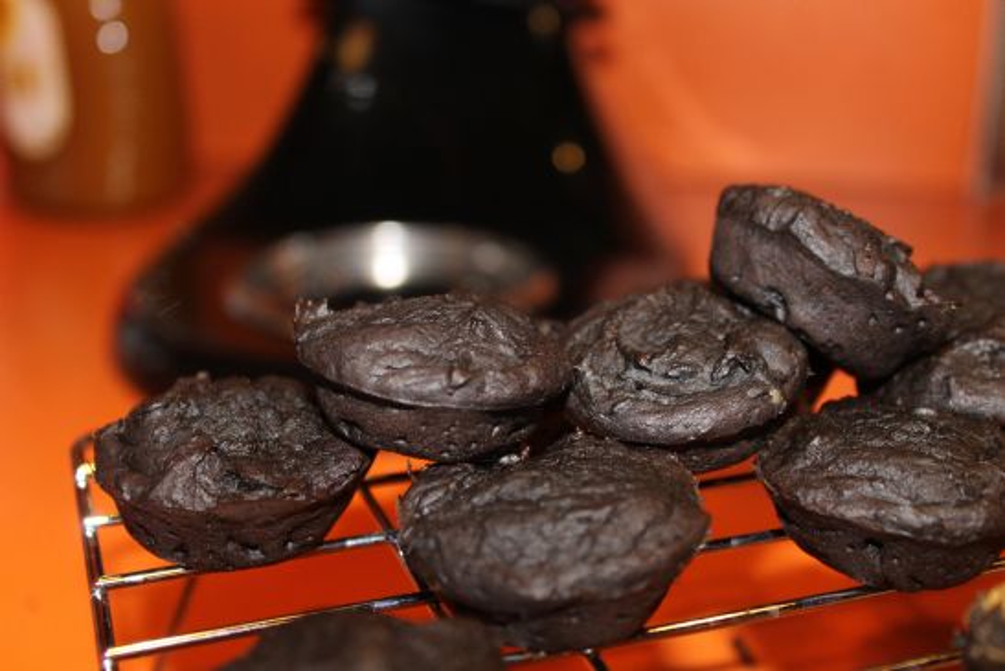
Input: Figure out the length of the dark chocolate muffin at (555, 541). Answer in centimeters.
Output: about 6.8 centimetres
